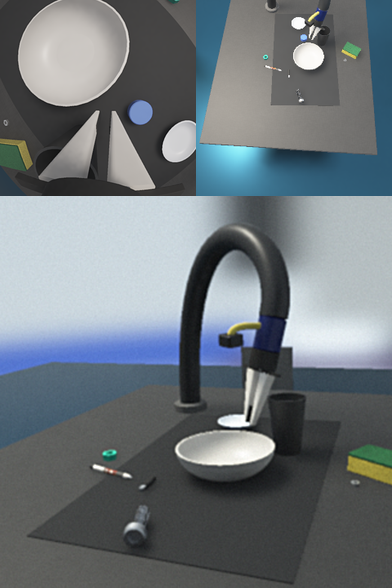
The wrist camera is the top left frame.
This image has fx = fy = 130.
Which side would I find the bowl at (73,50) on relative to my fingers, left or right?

left

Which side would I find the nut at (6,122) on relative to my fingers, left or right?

left

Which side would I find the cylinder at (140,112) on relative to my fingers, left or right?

right

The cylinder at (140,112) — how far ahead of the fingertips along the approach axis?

4.0 centimeters

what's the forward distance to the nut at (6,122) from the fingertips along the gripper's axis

2.9 centimeters

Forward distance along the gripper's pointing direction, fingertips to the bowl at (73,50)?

7.7 centimeters

